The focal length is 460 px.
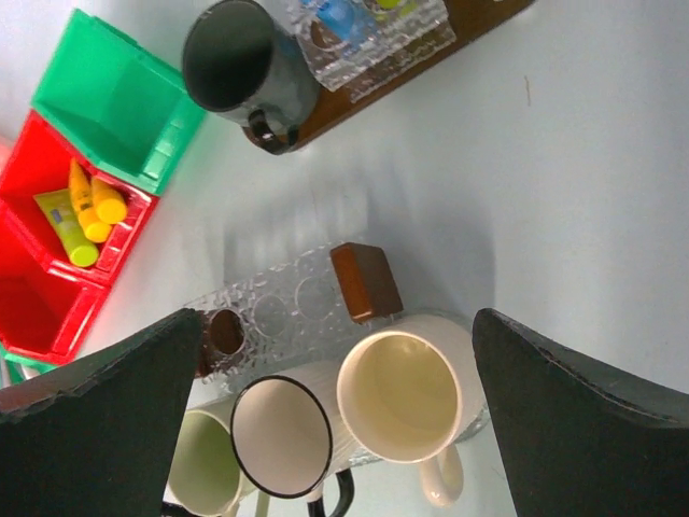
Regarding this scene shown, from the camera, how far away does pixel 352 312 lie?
0.340 meters

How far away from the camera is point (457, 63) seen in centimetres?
39.6

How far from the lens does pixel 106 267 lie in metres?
0.509

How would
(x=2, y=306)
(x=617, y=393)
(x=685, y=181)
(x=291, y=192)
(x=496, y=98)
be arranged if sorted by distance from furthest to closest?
1. (x=2, y=306)
2. (x=291, y=192)
3. (x=496, y=98)
4. (x=685, y=181)
5. (x=617, y=393)

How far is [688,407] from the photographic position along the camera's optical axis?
0.070 m

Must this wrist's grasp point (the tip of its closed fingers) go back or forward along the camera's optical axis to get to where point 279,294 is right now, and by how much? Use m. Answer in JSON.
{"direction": "forward", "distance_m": 0.233}

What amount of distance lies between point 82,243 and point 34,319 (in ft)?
0.496

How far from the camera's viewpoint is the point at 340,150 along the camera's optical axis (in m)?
0.439

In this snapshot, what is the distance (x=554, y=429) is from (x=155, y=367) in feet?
0.296

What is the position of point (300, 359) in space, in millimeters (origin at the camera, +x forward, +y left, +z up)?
(389, 37, -85)

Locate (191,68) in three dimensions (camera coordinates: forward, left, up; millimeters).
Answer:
(378, 127, 156)

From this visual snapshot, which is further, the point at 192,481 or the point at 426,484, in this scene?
the point at 192,481

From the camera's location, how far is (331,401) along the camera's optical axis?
0.334 m

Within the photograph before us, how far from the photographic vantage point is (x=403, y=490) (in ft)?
1.321

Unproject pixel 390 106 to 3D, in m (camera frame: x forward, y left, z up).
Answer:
(0.420, -0.041, 0.138)

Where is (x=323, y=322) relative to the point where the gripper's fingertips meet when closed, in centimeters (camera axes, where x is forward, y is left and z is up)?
(21.5, 1.3, -3.3)

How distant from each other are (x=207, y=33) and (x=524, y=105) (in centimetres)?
26.5

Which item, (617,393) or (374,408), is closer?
(617,393)

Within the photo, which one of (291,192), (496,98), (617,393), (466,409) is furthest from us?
(291,192)

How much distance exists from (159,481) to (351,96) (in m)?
0.356

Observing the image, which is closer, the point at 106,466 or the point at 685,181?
the point at 106,466

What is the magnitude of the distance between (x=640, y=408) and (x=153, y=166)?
495mm

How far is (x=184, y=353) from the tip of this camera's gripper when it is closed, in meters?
0.047

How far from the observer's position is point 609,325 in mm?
342

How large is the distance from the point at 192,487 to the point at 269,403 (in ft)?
0.399

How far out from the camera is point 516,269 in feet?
1.216

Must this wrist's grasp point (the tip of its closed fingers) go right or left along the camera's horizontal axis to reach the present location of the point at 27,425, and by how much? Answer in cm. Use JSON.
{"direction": "left", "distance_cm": 4.2}
